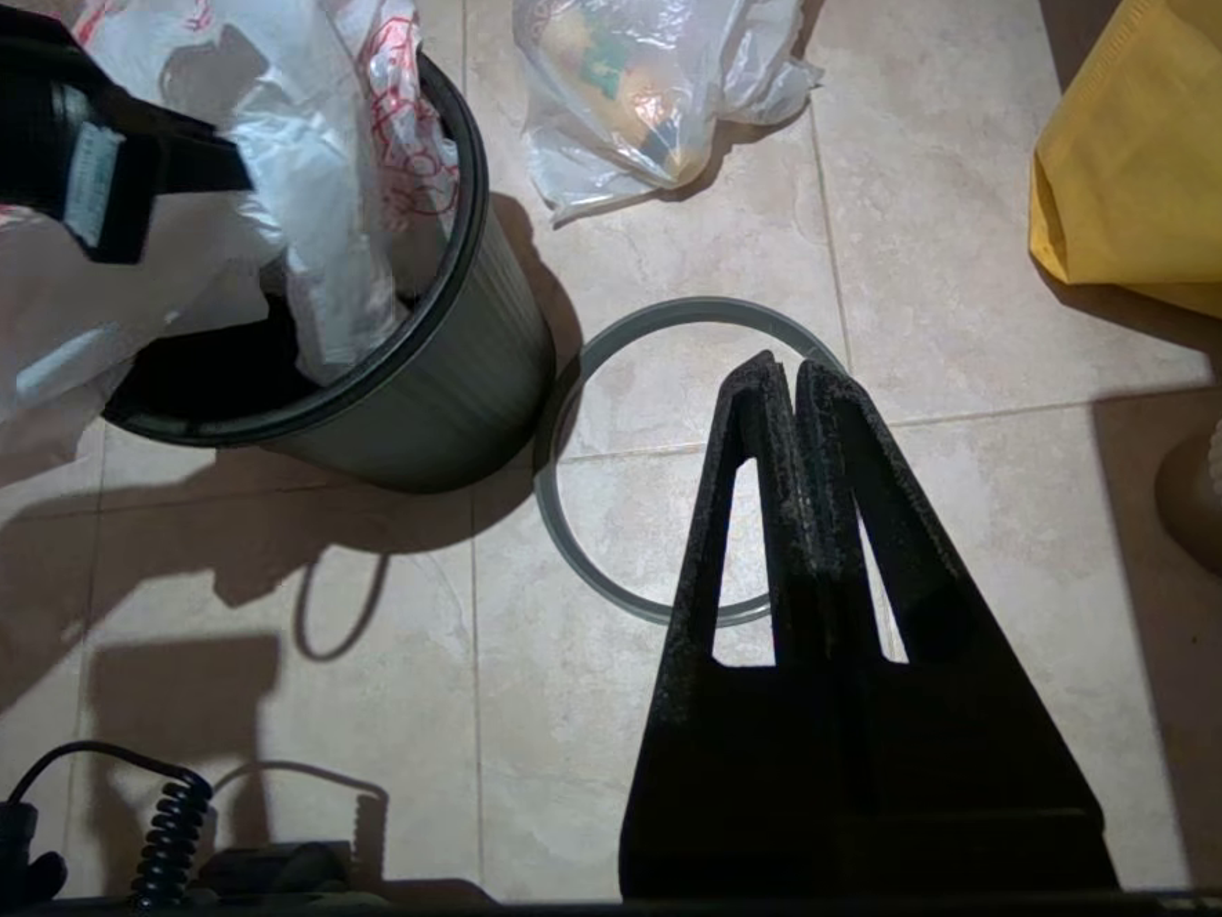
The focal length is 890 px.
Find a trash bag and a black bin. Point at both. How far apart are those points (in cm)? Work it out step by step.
Trash bag: pixel (659, 3), depth ≈ 69.8 cm
Black bin: pixel (420, 421), depth ≈ 51.6 cm
Difference in the image plane ≈ 35.1 cm
Depth difference = 69.8 - 51.6 = 18.2 cm
Straight-line distance = sqrt(difference in the image plane^2 + depth difference^2) = sqrt(35.1^2 + 18.2^2) = 39.5 cm
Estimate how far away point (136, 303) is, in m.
0.39
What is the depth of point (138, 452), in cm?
71.4
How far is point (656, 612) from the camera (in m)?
0.66
